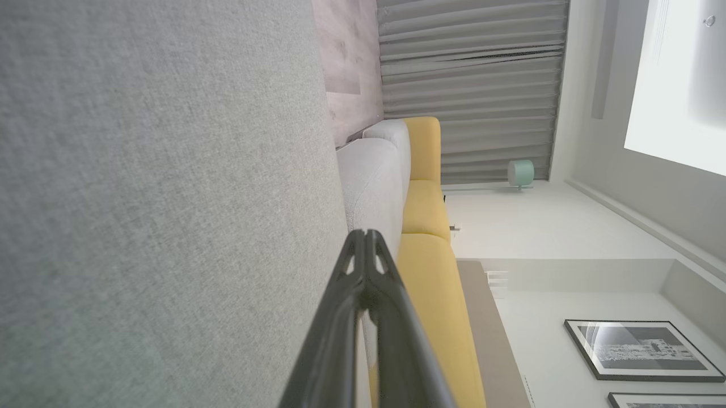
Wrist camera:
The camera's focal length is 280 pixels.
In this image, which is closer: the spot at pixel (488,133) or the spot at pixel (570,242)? the spot at pixel (570,242)
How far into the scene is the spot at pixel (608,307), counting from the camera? 172 cm
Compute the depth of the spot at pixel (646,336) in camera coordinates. 148 cm
